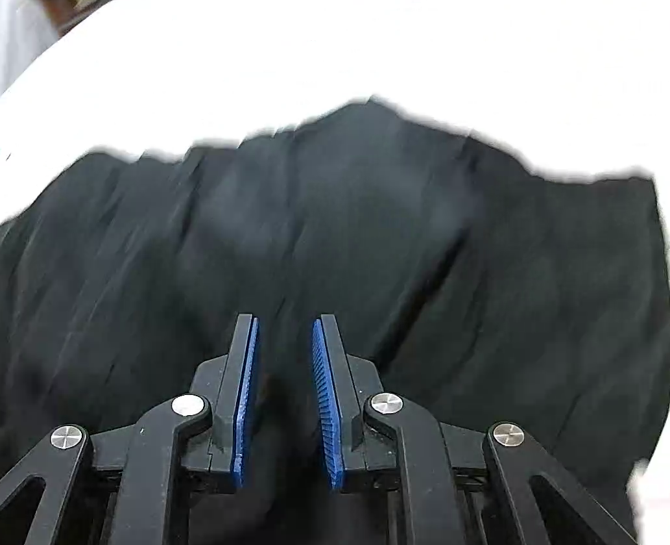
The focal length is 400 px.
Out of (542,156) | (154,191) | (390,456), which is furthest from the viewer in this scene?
(542,156)

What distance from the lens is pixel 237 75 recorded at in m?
0.42

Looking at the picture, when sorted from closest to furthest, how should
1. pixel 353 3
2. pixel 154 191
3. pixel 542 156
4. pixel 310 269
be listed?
pixel 310 269, pixel 154 191, pixel 542 156, pixel 353 3

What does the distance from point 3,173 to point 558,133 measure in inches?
25.74

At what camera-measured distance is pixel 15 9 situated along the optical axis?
0.98 metres

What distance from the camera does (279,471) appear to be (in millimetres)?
149

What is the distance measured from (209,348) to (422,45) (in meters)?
0.40

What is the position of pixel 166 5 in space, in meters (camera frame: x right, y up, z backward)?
(-0.372, 0.606, -0.703)

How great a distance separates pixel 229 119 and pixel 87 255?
0.764ft

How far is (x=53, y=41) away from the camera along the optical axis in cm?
124.0

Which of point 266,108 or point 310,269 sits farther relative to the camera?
point 266,108

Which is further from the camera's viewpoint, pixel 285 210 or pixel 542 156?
pixel 542 156

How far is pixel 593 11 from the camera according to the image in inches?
15.31

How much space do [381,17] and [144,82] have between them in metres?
0.34

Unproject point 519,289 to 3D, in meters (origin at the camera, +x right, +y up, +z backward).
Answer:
(0.089, -0.010, -0.178)

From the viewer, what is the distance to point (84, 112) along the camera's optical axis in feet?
1.47

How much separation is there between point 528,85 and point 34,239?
1.416 ft

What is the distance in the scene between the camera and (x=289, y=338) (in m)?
0.17

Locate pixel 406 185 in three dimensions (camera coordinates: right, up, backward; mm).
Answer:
(35, 41, -188)

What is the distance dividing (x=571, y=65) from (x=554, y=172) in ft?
0.57

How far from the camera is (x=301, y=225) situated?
0.19 meters

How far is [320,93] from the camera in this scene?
0.37 metres
